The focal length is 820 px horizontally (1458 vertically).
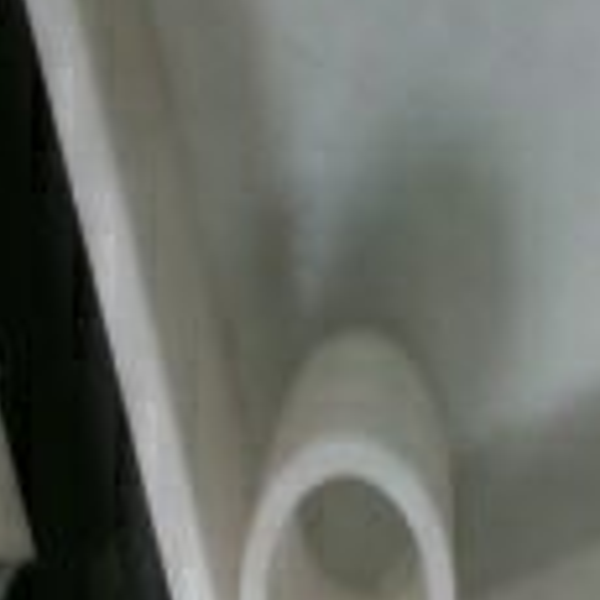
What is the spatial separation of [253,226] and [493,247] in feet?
0.136

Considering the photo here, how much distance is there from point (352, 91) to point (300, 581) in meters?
0.048

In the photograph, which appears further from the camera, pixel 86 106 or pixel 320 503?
pixel 320 503

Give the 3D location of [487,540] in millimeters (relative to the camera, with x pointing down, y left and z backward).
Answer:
(25, -34, -148)

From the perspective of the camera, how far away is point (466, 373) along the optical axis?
0.471ft

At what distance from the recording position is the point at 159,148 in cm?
13.5

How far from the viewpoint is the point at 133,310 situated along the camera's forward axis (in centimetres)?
12.3

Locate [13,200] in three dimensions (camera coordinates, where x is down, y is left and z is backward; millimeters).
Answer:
(-10, 50, -153)

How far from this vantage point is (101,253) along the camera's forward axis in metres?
0.122

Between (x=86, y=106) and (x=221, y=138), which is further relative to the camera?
(x=221, y=138)

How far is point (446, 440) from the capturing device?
0.466ft

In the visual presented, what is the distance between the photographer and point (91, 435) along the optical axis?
0.524ft

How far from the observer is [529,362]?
0.464 feet

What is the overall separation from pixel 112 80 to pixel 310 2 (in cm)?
3.3

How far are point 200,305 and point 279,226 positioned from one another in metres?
0.015

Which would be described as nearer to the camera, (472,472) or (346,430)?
(346,430)

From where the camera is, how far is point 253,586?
0.414ft

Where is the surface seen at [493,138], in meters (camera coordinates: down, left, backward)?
(-0.015, -0.032, -0.135)

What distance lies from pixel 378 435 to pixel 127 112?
0.046 metres

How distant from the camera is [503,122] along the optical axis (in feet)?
0.442

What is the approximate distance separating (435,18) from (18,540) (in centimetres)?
9.3
